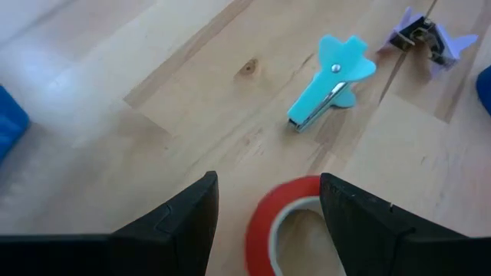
[request] Does a tool sliding straight from the lilac staple remover at 426,37 to the turquoise claw-shaped staple remover at 328,83 move toward the image's right edge?
[reply] no
[request] If the gripper were directly over the turquoise claw-shaped staple remover at 328,83 but should be over the lilac staple remover at 426,37, which way should it shift to correct the error, left or right?
[reply] right
